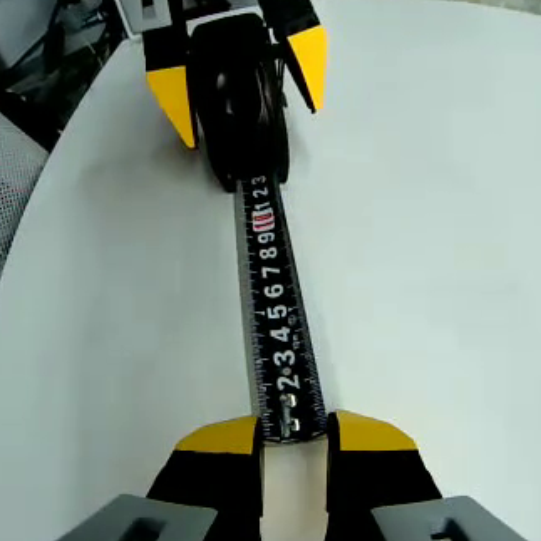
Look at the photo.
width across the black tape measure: 0.023 metres.
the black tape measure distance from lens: 0.114 metres.
